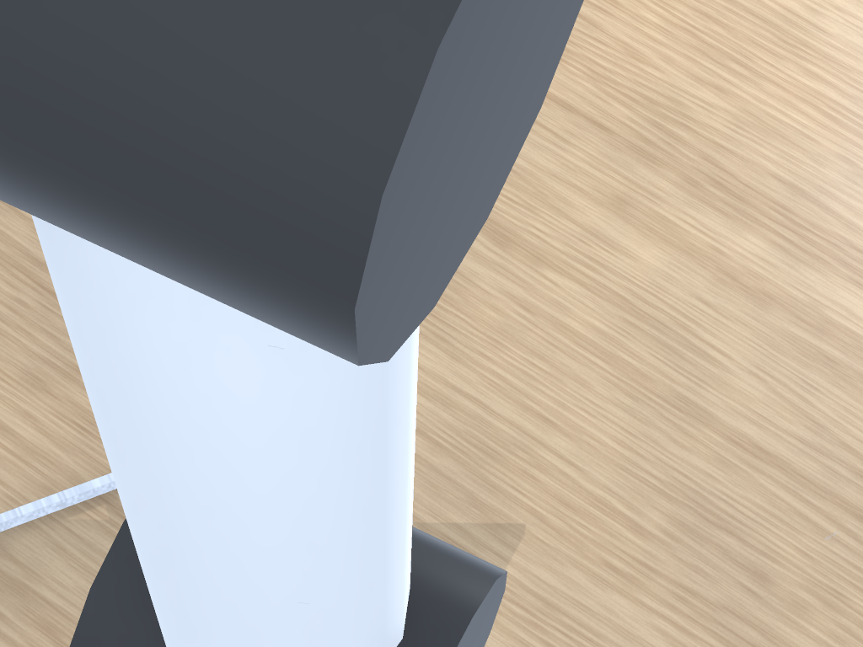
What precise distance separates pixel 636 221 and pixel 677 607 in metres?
0.155

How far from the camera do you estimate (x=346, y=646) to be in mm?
457

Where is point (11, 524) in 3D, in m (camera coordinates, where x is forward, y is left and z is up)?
(0.708, 0.132, -0.063)

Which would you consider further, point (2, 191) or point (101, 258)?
point (101, 258)

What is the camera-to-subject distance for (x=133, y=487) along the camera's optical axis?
38.3cm

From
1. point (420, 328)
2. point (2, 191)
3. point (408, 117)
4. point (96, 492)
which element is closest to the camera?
point (408, 117)

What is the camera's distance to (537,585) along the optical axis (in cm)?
72.0

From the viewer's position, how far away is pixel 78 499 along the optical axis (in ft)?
2.349

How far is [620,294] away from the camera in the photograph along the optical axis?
0.790 m

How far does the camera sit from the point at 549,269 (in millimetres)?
792

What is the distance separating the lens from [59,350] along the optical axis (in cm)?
75.1

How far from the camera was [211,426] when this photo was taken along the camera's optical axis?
0.334 m

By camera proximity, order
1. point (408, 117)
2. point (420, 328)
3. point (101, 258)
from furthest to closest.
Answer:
point (420, 328), point (101, 258), point (408, 117)

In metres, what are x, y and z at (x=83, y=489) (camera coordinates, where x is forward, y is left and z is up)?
(0.716, 0.110, -0.053)

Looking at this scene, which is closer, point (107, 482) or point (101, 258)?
point (101, 258)

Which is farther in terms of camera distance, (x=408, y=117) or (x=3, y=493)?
(x=3, y=493)

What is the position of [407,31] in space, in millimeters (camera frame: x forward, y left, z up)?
(228, 2, 29)

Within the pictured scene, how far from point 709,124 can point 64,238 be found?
56.8 cm

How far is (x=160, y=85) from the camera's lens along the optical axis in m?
0.236

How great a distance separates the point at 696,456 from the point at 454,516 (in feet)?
0.284

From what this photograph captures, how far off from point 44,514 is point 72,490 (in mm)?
12
